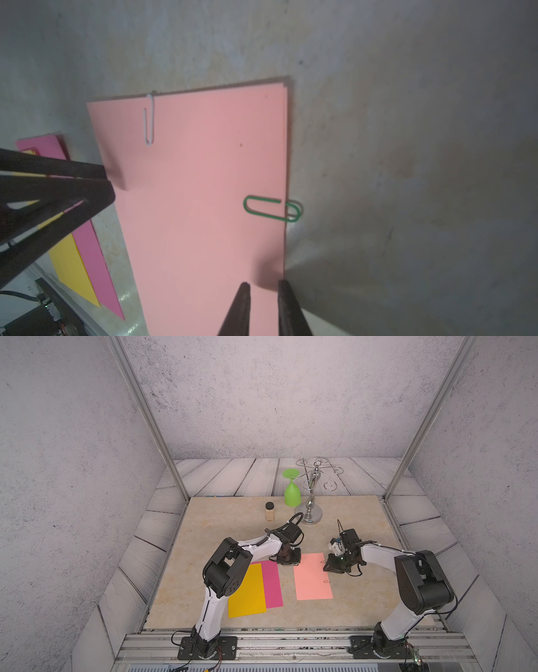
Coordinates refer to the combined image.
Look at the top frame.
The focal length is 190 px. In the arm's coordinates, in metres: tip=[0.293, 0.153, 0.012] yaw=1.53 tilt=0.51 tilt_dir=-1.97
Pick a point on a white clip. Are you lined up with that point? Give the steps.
White clip: pixel (149, 119)
Where the gripper would land: (267, 285)
Error right in the picture ≈ -0.073 m
Error up in the picture ≈ 0.074 m
Picture right, in the arm's axes = (cos(yaw), sin(yaw)) = (cos(1.53), sin(1.53)) = (0.041, 0.999)
Picture up, in the arm's axes = (-sin(yaw), cos(yaw)) = (-0.999, 0.041)
Move = error right * picture right + error up * picture up = -0.073 * (0.041, 0.999) + 0.074 * (-0.999, 0.041) = (-0.077, -0.070) m
New position = tip + move = (0.293, 0.153) + (-0.077, -0.070) = (0.216, 0.083) m
Distance to move = sqrt((-0.077)^2 + (-0.070)^2) = 0.104 m
Lined up (within 0.02 m)? 0.104 >= 0.02, so no
